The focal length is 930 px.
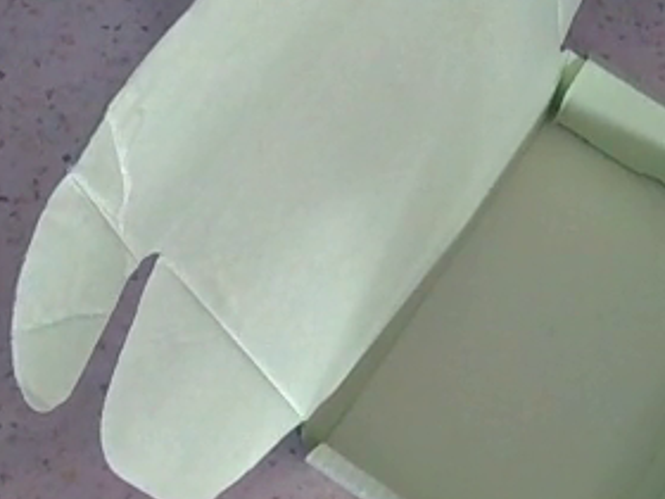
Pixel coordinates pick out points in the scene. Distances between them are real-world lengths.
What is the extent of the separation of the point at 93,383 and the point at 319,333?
3.82 inches

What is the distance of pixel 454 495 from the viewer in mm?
289

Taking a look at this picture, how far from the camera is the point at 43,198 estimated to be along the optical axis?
1.019ft

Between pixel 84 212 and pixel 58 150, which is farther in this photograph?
pixel 58 150

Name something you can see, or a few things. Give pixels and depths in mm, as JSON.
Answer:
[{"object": "paper box", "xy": [575, 393], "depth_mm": 300}]

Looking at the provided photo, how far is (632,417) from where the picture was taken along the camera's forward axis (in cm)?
29.8

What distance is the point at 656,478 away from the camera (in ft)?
0.962

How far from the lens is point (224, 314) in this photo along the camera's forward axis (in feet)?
0.637

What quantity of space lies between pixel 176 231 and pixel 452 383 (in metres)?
0.154

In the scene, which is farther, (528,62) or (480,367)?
(480,367)

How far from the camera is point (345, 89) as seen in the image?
7.69 inches

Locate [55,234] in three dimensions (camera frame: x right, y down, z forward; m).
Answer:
(-0.042, -0.002, 0.138)

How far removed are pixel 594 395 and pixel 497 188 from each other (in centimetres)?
7.6

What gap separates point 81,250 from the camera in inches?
5.69

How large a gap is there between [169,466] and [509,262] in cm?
15.2

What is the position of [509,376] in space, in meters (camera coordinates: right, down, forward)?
(0.057, 0.041, 0.300)

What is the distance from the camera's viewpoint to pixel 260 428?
0.757ft

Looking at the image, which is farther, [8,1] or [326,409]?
[8,1]
